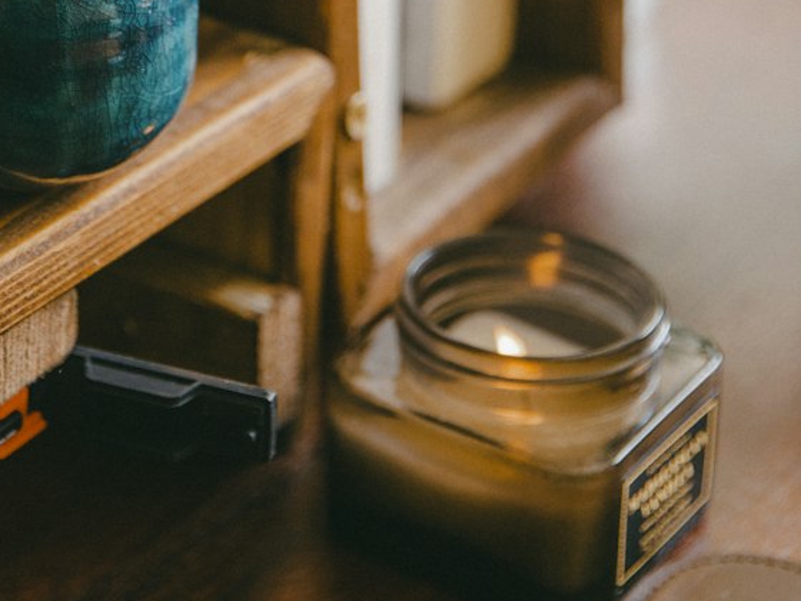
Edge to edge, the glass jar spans ten centimetres.
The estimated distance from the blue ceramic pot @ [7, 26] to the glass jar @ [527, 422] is twenty centimetres.
